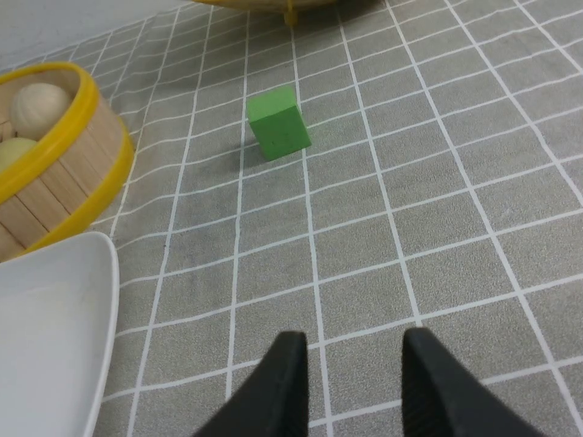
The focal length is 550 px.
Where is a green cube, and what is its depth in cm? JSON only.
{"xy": [276, 122], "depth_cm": 37.5}
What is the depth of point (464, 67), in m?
0.403
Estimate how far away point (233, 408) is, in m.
0.085
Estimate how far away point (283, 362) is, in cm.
9.9
